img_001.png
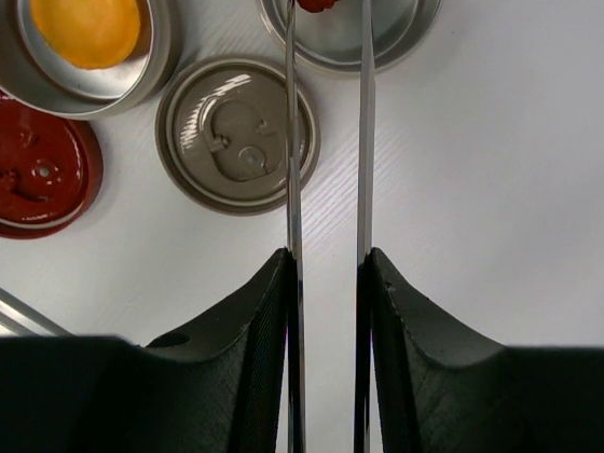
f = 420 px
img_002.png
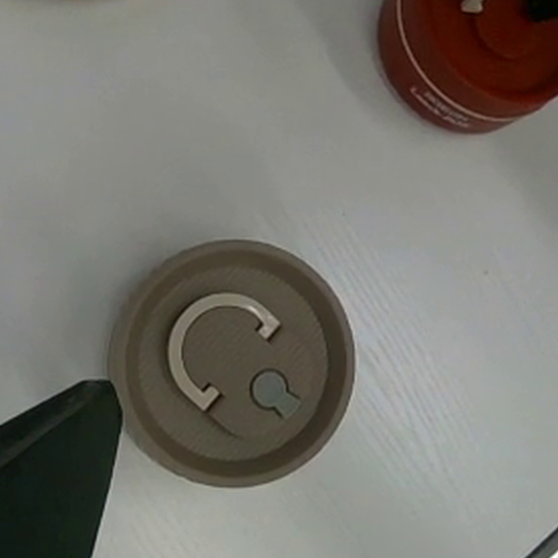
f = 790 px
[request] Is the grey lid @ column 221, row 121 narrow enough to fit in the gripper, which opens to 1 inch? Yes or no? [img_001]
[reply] no
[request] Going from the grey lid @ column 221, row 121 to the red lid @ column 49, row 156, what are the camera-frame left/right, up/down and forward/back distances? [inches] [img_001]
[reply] left: 5.0, down: 1.0, back: 0.1
